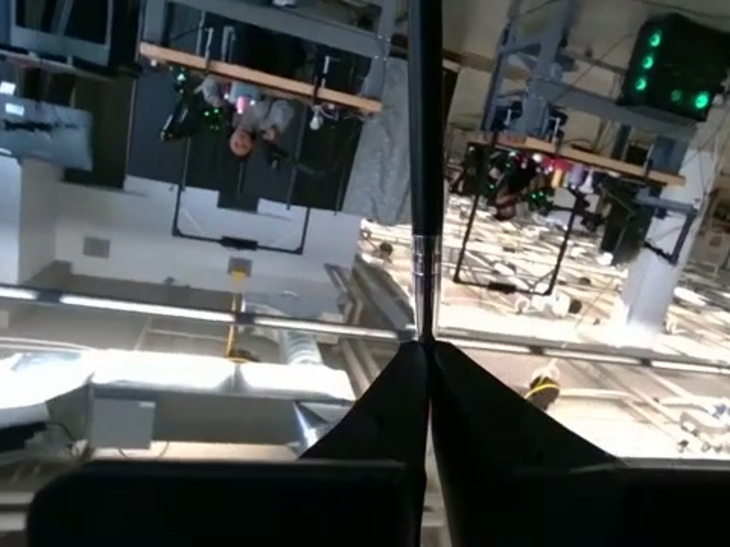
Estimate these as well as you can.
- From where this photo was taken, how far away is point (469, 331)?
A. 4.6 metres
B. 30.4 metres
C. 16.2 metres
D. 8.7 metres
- A.
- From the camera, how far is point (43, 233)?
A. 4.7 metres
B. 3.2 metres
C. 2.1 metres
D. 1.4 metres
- A.
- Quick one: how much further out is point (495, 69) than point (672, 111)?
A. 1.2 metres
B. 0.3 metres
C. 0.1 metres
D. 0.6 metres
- D.
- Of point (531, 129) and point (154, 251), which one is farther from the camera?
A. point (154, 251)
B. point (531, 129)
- A.
